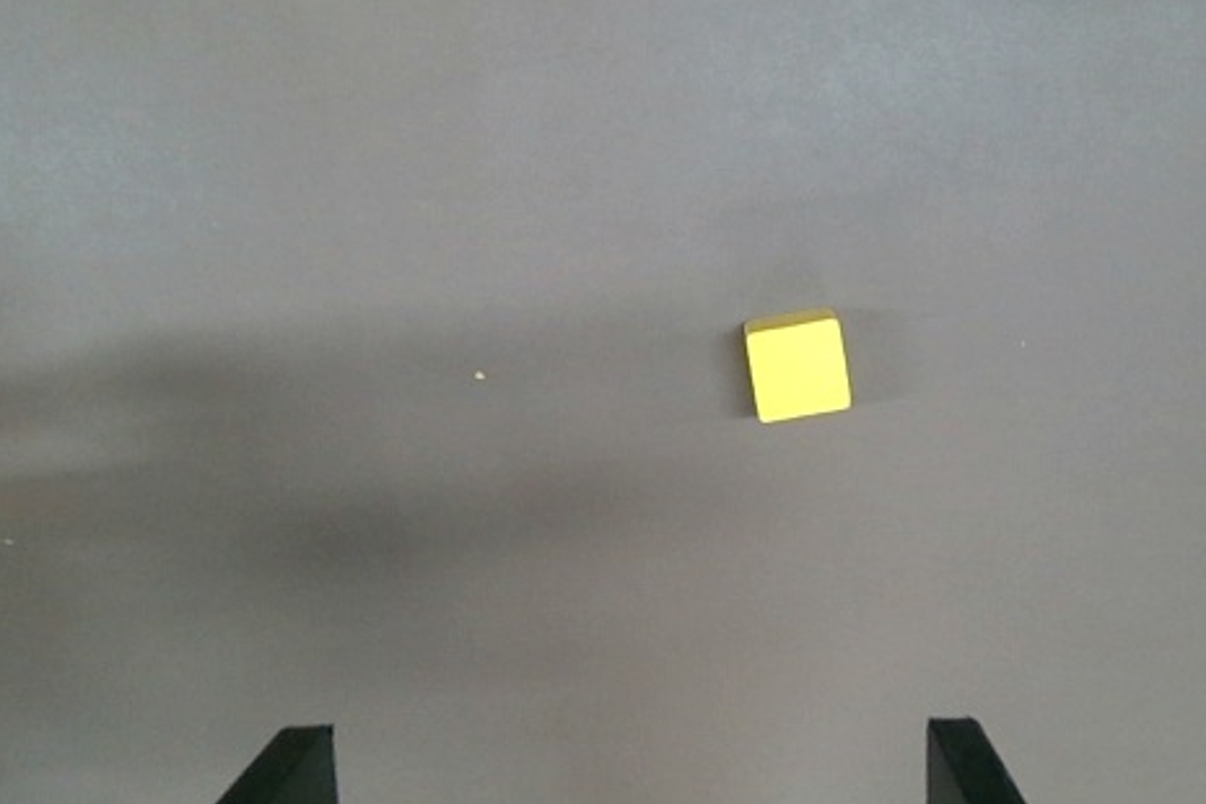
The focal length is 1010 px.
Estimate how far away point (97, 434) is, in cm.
60.1
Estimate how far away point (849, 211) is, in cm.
56.0
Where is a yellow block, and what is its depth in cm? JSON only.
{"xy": [800, 364], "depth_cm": 53.4}
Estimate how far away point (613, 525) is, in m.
0.602
